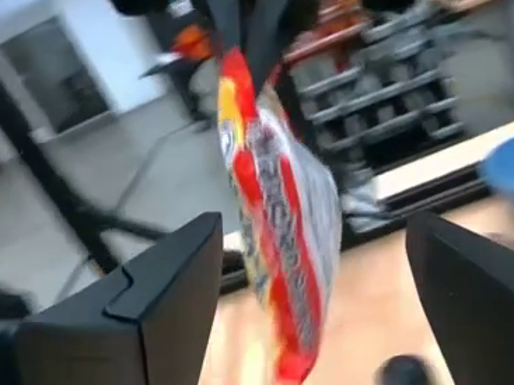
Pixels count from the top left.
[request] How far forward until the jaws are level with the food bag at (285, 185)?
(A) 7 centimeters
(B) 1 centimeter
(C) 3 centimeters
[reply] A
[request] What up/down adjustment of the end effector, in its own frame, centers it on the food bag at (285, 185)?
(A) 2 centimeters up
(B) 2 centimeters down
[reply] B
